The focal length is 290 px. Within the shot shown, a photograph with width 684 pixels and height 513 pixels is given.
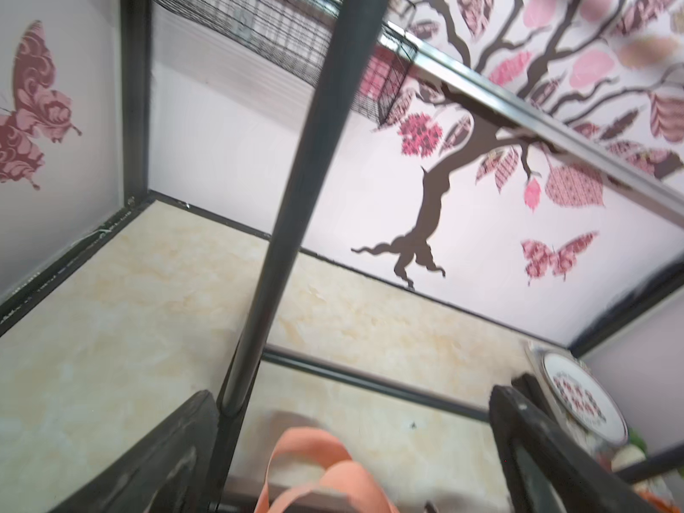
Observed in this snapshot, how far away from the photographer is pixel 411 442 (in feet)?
1.427

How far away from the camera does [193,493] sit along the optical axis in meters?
0.086

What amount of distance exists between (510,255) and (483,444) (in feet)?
1.342

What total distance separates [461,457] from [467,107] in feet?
1.802

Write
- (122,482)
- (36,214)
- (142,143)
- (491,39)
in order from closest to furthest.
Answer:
(122,482) → (36,214) → (491,39) → (142,143)

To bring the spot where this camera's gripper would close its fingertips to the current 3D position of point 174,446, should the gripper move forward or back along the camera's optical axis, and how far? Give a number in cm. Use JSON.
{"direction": "back", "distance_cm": 2.0}

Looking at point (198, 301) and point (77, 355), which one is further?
point (198, 301)

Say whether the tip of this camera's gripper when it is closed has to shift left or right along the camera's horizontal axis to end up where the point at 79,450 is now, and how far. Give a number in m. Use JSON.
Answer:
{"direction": "left", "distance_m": 0.258}

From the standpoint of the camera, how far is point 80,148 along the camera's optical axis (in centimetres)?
42.7

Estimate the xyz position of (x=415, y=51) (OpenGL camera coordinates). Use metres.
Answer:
(0.116, 0.303, -0.440)

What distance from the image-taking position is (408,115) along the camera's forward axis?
51.3 centimetres

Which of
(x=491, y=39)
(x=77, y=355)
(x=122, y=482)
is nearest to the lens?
(x=122, y=482)

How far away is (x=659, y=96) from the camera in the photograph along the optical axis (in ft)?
1.589

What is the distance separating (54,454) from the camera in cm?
28.4

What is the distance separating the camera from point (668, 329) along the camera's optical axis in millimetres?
684

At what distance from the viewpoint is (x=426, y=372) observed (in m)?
0.542

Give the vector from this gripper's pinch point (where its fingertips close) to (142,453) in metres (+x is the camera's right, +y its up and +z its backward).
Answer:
(-0.049, 0.004, 0.028)

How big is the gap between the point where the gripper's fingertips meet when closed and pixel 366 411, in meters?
0.384

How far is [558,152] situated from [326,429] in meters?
0.630

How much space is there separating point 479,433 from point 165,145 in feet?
2.447

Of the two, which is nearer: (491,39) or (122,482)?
(122,482)

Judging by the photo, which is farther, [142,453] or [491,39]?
[491,39]

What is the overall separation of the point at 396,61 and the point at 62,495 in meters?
0.631

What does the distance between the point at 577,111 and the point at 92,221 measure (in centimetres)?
87.8

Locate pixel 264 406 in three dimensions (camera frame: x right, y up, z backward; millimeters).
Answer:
(-102, -184, -386)

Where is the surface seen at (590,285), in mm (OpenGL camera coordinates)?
(671, -73, -760)

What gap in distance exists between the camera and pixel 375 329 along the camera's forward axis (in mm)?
565
